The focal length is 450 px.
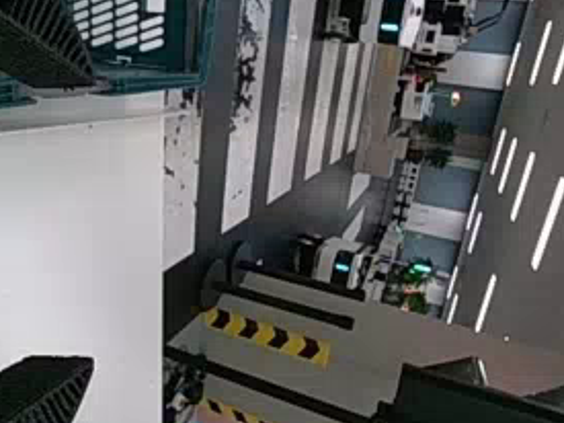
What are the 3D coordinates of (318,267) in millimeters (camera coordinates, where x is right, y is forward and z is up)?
(351, 4290, -545)

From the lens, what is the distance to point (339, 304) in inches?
121.96

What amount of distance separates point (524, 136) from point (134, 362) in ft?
32.098

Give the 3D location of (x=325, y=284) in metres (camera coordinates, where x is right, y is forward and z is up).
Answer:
(0.277, 2.894, -0.475)

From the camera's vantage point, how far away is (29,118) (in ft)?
1.297

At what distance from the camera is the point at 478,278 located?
9.922m

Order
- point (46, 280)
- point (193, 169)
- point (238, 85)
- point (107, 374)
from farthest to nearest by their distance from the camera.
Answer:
point (238, 85) → point (193, 169) → point (107, 374) → point (46, 280)

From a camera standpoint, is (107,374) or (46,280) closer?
(46,280)

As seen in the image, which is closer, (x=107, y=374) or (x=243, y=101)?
(x=107, y=374)

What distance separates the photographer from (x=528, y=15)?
1237.7 centimetres

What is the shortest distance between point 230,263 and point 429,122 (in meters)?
13.104

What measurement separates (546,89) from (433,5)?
249.4 centimetres

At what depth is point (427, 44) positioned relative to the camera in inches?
332.78

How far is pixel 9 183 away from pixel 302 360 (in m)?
2.392

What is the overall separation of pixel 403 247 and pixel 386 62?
31.753 feet

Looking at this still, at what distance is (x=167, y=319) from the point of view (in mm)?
2310

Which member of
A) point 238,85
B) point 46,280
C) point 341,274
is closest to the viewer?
point 46,280

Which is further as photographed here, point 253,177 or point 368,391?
point 253,177

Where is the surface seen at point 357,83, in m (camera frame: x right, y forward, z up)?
(0.930, 5.555, 1.579)

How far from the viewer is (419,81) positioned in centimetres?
868.4

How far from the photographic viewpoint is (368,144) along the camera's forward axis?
22.265 ft

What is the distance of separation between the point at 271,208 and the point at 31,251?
3089 mm

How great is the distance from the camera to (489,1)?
12964 millimetres
